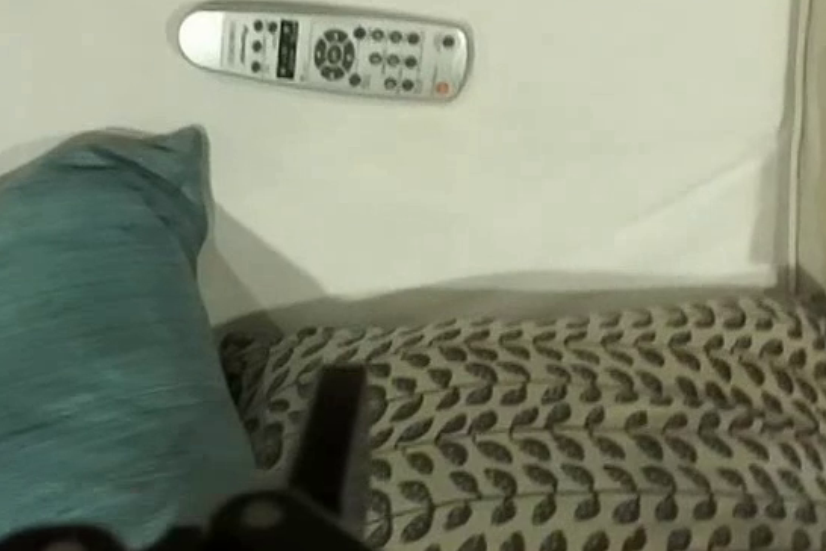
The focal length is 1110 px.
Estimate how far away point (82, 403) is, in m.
0.566
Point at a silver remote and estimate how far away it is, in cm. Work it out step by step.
Pixel: (347, 50)
Edge pixels: (177, 34), (469, 63)
Size in the image = √((469 − 177)² + (63 − 34)²) = 293 px
Real size ≈ 17.0 cm
Distance from the camera = focal length × real size ÷ size in the image = 1110 × 17.0 ÷ 293 = 64.4 cm
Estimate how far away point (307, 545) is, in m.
0.111
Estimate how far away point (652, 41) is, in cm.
67.4
